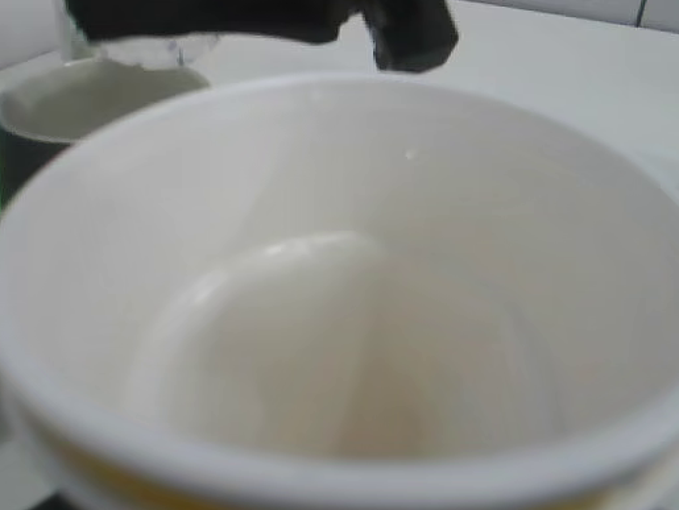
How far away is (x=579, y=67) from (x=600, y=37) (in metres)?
0.074

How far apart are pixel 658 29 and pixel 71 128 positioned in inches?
19.44

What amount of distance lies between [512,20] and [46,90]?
16.39 inches

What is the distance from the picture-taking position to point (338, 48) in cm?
48.6

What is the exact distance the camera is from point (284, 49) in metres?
0.484

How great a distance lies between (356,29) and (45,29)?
0.237 metres

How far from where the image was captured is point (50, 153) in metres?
0.202

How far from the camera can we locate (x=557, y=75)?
1.484ft

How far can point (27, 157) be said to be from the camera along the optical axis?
20.4 centimetres

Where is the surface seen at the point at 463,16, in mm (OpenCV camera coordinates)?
(107, -206, 556)

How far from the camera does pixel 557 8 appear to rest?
58.4cm

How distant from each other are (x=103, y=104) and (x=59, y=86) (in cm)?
1.7

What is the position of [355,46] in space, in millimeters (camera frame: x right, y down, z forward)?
(12, -159, 489)

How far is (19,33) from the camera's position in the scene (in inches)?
17.89

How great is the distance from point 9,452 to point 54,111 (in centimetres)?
12.8

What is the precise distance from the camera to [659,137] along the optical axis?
381 millimetres

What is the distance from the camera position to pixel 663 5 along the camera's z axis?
1.770ft

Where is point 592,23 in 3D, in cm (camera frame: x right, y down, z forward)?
(21.2, -19.4, 54.6)
